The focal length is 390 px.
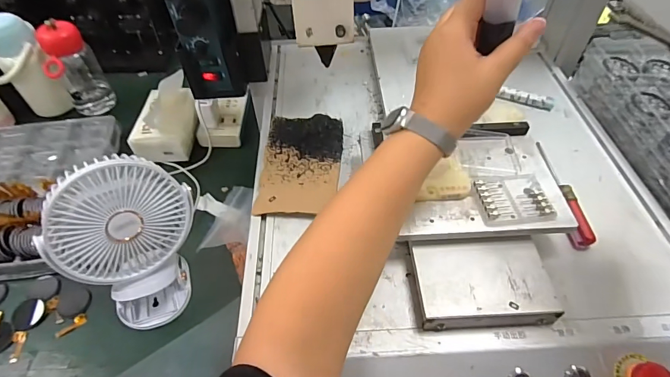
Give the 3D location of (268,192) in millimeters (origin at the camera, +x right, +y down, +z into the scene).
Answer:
(-77, 4, 447)

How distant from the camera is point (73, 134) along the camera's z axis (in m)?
0.717

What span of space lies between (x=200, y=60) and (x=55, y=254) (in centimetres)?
30.4

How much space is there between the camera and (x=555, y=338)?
1.125ft

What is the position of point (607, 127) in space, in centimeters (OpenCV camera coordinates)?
(36.6, -8.2, 52.1)

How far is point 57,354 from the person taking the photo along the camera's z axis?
1.601ft

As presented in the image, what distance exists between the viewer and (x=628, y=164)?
0.473 m

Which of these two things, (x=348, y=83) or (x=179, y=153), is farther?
(x=179, y=153)

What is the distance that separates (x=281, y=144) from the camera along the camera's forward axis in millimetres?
504

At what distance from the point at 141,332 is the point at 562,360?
502mm

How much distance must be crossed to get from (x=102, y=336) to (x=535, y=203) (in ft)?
1.781

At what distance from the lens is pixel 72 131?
28.34 inches

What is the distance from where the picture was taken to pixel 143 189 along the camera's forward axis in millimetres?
454

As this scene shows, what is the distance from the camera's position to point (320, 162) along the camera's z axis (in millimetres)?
474

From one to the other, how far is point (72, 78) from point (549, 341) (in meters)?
0.875

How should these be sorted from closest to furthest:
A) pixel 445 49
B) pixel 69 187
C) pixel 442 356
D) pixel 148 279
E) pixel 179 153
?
pixel 445 49, pixel 442 356, pixel 69 187, pixel 148 279, pixel 179 153

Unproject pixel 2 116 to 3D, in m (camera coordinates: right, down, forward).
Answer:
(-0.632, -0.137, 0.737)

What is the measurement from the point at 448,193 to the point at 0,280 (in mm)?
621

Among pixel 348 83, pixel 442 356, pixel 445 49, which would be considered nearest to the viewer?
pixel 445 49

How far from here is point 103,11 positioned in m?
0.843

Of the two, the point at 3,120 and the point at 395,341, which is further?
the point at 3,120

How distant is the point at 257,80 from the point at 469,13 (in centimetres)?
37.3

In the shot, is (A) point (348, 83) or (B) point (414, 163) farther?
(A) point (348, 83)
